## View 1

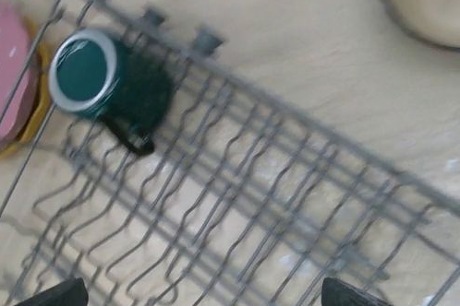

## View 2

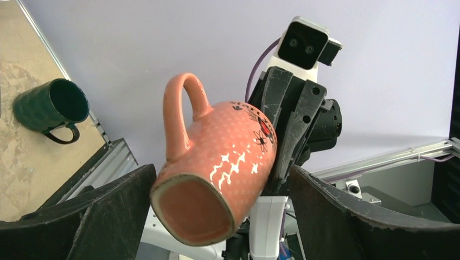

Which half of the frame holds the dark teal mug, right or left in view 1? left
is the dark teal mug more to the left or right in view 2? left
